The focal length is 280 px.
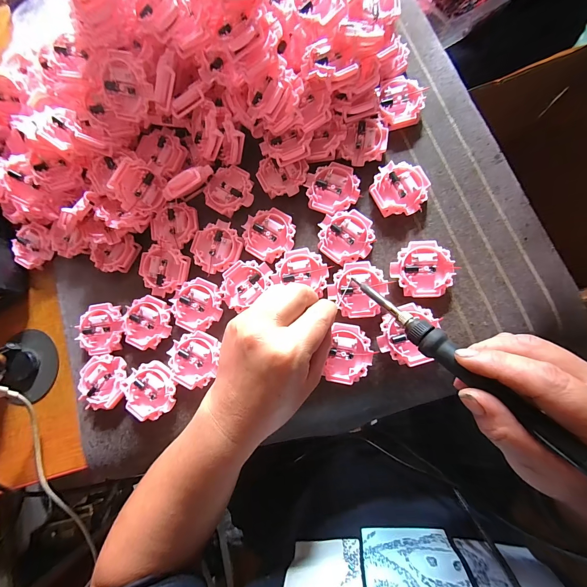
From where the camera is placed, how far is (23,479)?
0.300 meters

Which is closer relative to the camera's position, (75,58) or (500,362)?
(500,362)

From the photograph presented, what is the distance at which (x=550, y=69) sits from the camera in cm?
55.3

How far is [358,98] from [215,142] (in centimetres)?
14.8

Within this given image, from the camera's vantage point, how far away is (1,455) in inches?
12.19

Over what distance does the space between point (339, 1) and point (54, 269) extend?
1.318ft

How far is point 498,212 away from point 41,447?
1.735 ft

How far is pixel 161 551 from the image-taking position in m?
0.228

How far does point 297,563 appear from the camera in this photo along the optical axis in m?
0.249

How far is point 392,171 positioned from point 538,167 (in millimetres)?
625

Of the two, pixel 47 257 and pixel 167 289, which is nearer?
pixel 167 289

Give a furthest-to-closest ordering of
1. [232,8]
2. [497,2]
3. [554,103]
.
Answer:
[554,103] → [497,2] → [232,8]

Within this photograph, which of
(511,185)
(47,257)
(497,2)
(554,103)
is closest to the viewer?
(511,185)

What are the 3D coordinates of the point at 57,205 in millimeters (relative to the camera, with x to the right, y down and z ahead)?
(-266, -99, 312)

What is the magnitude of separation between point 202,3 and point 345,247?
0.244 meters

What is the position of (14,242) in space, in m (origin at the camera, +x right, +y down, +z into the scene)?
(-0.331, -0.060, 0.329)

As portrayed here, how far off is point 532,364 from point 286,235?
210mm

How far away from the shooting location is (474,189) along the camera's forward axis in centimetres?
27.3

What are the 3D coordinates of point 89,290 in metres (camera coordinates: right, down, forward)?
(-0.234, -0.004, 0.318)

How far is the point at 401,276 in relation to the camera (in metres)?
0.259

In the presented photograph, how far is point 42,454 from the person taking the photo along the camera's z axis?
29.7 cm

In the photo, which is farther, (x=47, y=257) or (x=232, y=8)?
(x=47, y=257)

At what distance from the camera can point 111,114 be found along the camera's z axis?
0.271 m
